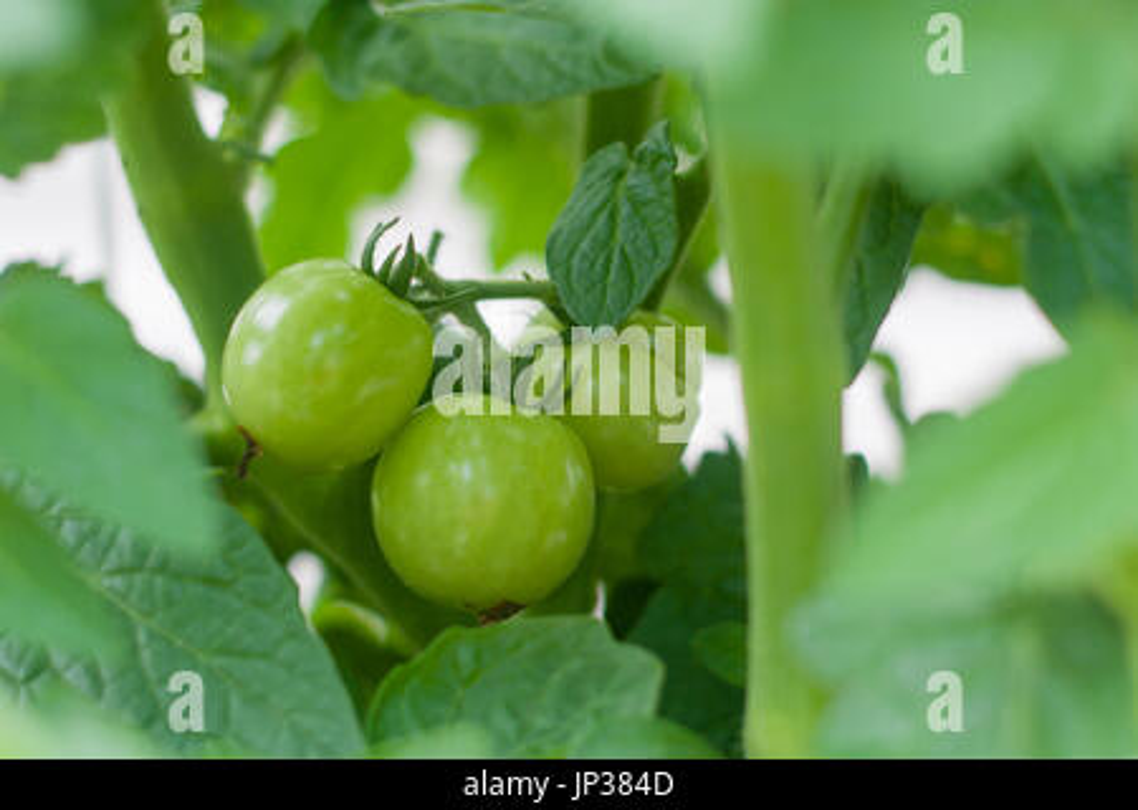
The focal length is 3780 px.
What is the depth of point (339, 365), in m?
0.695
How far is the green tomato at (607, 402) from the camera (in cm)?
71.8
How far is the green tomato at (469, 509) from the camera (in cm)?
69.5
